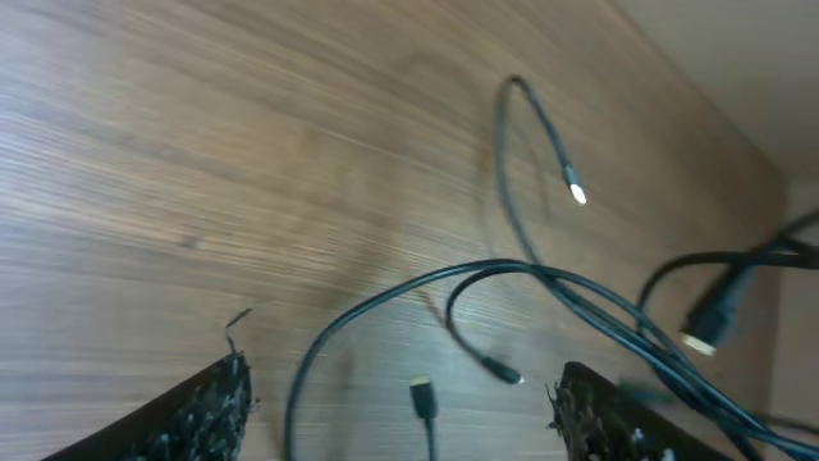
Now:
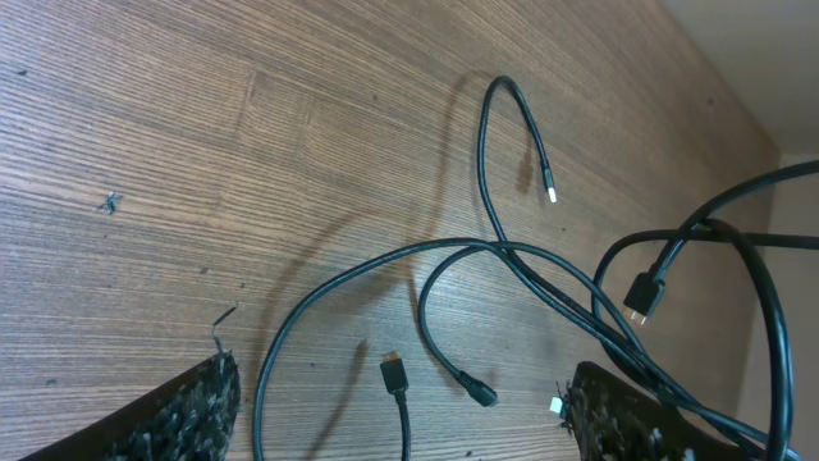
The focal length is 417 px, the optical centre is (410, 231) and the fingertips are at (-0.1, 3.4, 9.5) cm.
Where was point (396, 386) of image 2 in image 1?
[427, 410]
